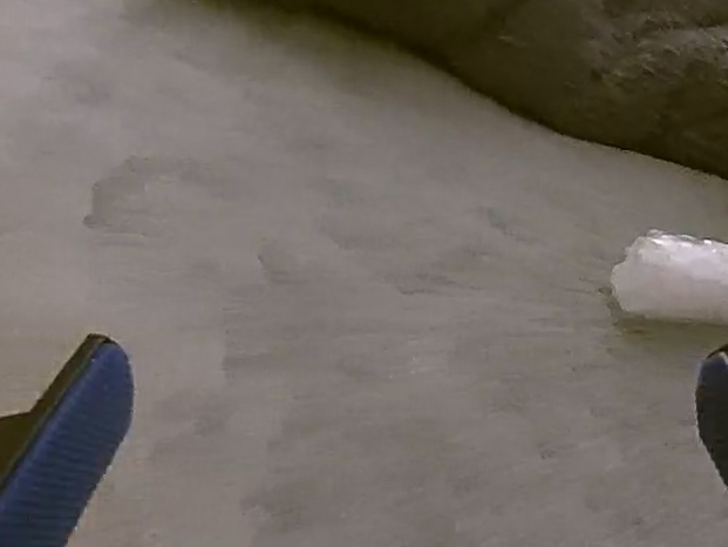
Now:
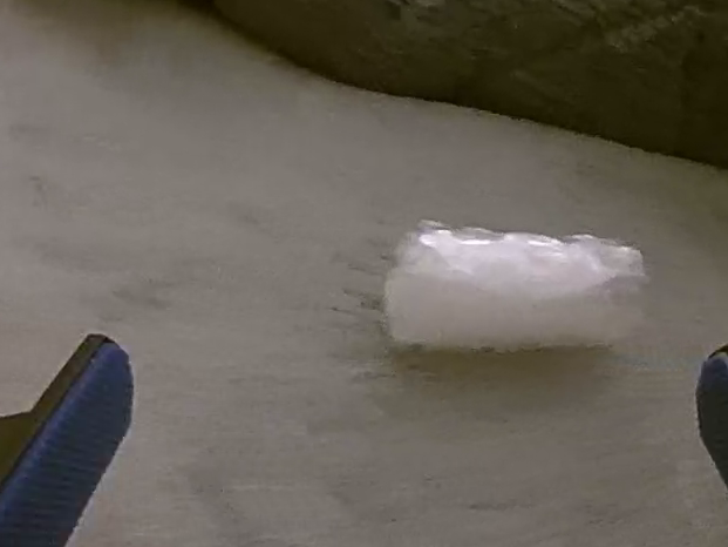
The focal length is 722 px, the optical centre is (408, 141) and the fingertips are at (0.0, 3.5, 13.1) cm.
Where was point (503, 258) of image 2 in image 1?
[705, 256]
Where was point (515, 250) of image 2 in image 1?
[711, 252]
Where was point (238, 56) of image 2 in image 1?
[468, 101]
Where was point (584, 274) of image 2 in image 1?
out of view
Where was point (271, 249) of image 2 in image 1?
[525, 248]
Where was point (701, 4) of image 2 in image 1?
out of view
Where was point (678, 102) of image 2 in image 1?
out of view
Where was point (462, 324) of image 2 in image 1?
[679, 300]
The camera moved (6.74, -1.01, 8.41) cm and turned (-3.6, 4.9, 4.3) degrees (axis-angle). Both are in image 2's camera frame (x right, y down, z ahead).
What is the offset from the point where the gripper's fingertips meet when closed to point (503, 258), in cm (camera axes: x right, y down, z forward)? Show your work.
Same point in image 1: (705, 256)
Lens distortion: too large to triangulate
Estimated depth ≈ 17.8 cm
Right of the camera = (x - centre x) * depth / focal length = (503 - 408) * 17.8 / 722 = 2.3 cm
Down from the camera = (y - centre y) * depth / focal length = (258 - 141) * 17.8 / 722 = 2.9 cm
From the fingertips = (right, down, depth) - fingertips = (2.3, 2.9, 17.8) - (0.0, 3.5, 13.1) = (2.3, -0.6, 4.7) cm
Would the fingertips close on that exact spot? no
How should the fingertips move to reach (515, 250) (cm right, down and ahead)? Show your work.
Same point in image 1: (711, 252)
Lens distortion: too large to triangulate
Estimated depth ≈ 18.0 cm
Right of the camera = (x - centre x) * depth / focal length = (515 - 408) * 18.0 / 722 = 2.7 cm
Down from the camera = (y - centre y) * depth / focal length = (250 - 141) * 18.0 / 722 = 2.7 cm
From the fingertips = (right, down, depth) - fingertips = (2.7, 2.7, 18.0) - (0.0, 3.5, 13.1) = (2.7, -0.8, 4.9) cm
Would the fingertips close on that exact spot? no
